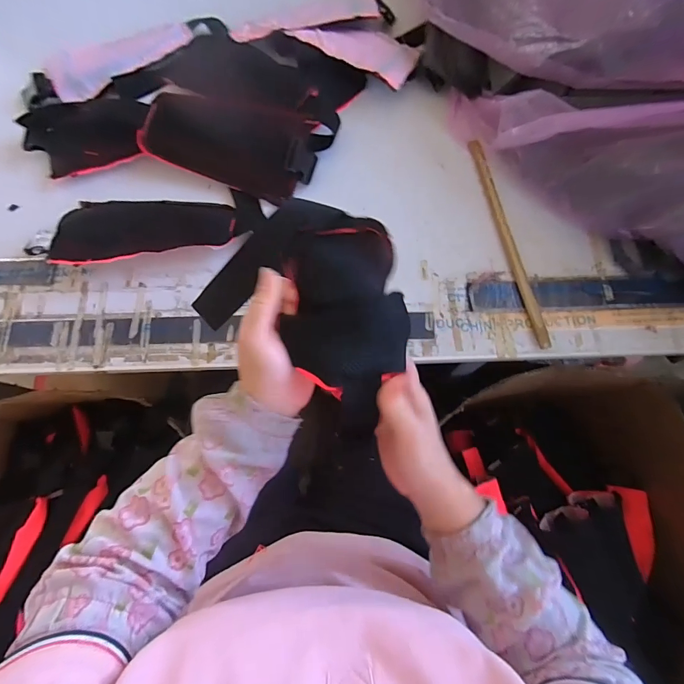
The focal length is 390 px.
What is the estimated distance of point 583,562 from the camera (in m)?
0.739

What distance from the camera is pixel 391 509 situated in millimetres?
456

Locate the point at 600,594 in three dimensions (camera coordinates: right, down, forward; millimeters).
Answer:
(480, 471, 727)

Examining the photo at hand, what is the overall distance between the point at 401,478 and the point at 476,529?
72 millimetres

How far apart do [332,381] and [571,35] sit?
52.0cm

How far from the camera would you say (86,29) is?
0.826 m

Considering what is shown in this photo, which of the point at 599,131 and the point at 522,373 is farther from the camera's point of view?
the point at 522,373

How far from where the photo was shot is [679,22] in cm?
41.5

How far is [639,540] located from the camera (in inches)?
32.93

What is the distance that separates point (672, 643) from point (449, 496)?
2.371 feet

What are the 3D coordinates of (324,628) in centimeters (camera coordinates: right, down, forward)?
(-1.3, 20.2, 27.3)

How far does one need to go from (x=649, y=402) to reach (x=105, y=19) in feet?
4.460

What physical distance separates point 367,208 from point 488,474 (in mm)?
600

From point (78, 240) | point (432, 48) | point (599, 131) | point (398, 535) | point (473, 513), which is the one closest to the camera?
point (473, 513)

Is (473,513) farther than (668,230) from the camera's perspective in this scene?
No

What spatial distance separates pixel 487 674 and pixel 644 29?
0.627 metres

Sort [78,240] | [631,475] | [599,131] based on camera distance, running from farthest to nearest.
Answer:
[631,475] > [78,240] > [599,131]

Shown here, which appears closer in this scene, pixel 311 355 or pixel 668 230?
pixel 311 355

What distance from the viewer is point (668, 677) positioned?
2.209 ft

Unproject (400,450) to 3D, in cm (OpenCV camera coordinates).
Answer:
(5.0, 9.3, 33.5)

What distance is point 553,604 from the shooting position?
1.068 feet

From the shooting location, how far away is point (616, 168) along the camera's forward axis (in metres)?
0.497

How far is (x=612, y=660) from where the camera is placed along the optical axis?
31.2cm
